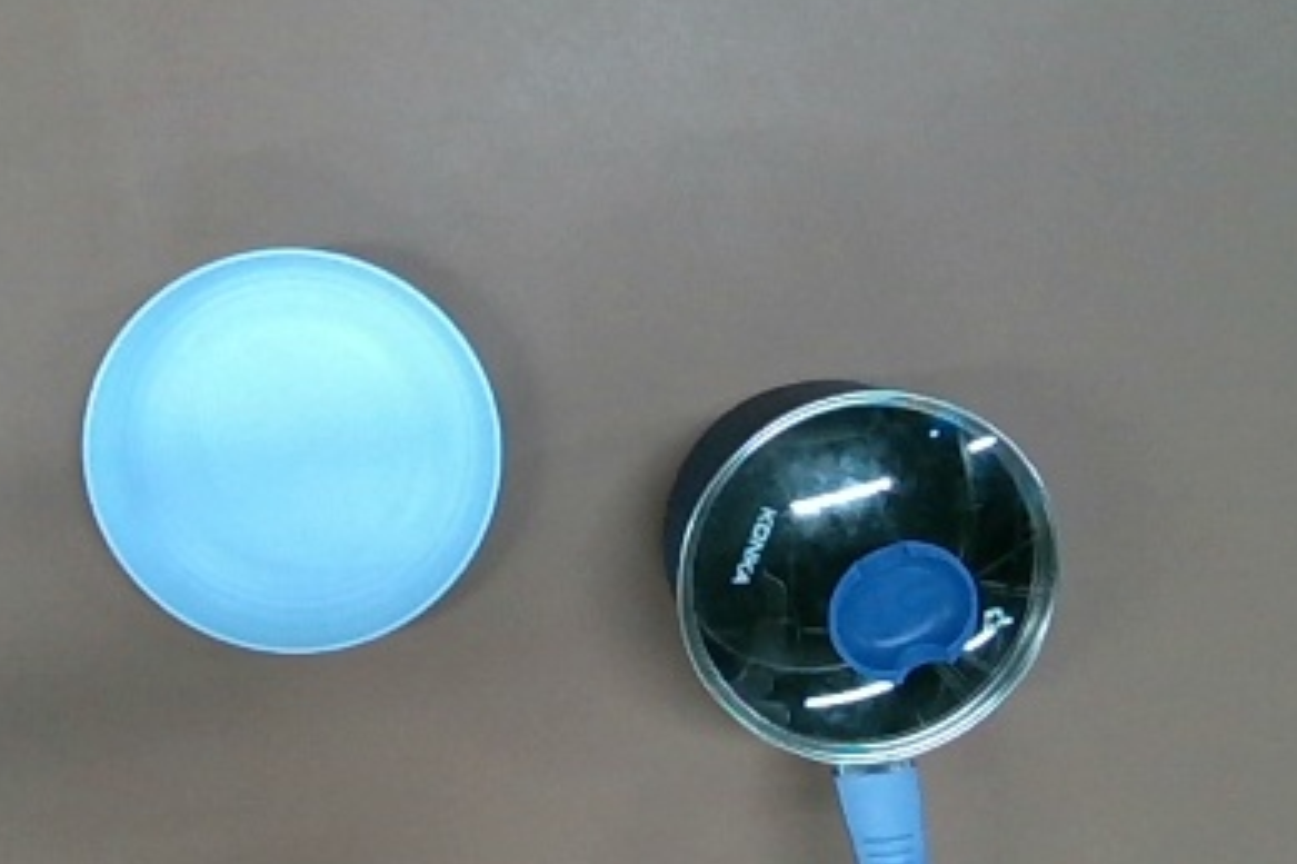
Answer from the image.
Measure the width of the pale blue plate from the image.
approx. 20.0 cm
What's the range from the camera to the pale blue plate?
approx. 64.0 cm
